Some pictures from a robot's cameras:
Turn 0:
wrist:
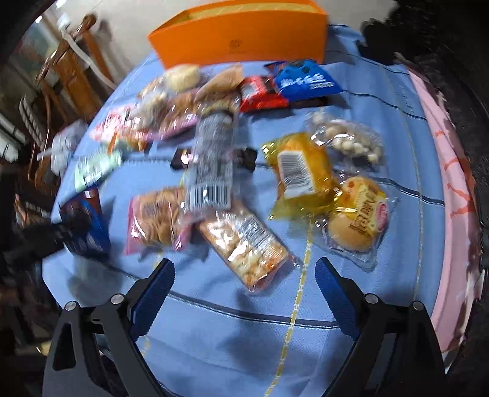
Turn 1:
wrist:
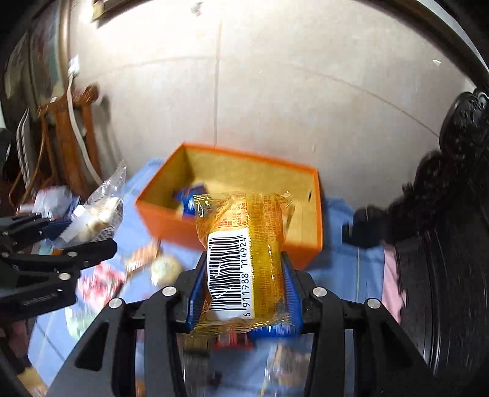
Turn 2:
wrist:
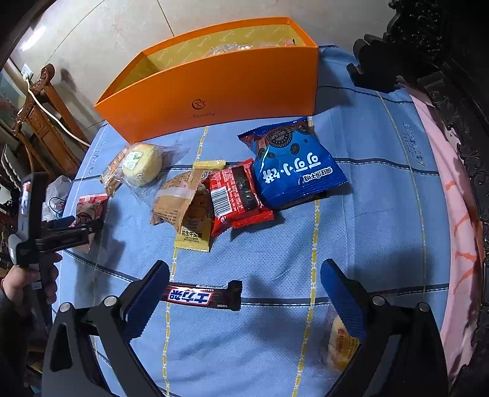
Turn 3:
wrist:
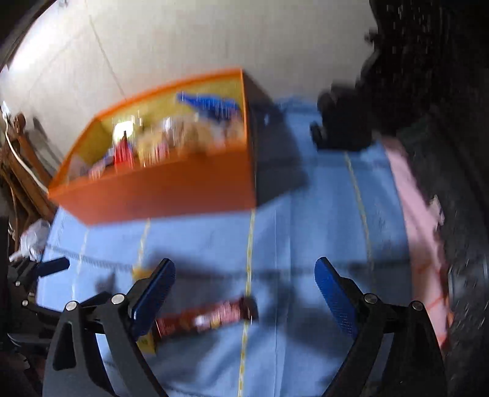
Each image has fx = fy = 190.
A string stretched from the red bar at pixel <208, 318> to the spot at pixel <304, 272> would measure 11.9cm.
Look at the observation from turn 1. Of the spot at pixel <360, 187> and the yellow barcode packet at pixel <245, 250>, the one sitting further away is the spot at pixel <360, 187>.
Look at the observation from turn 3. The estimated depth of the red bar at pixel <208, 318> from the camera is 17.6cm.
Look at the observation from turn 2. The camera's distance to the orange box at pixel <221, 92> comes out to 21.0cm.
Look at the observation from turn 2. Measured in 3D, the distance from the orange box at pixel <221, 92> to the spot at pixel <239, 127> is 6.4cm.
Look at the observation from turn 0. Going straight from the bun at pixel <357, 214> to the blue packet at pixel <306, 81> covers 19.6cm.
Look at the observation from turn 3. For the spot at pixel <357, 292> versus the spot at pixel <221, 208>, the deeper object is the spot at pixel <221, 208>.
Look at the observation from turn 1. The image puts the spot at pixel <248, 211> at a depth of 11.4cm.
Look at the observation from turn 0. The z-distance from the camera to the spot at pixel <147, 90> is 27.4cm.
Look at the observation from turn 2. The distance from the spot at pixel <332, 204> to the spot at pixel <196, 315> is 19.6cm.
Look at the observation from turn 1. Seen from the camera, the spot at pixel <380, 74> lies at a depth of 20.7cm.
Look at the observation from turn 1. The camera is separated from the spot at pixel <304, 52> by 23.5cm.
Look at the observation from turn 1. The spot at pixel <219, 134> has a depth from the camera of 43.2cm.
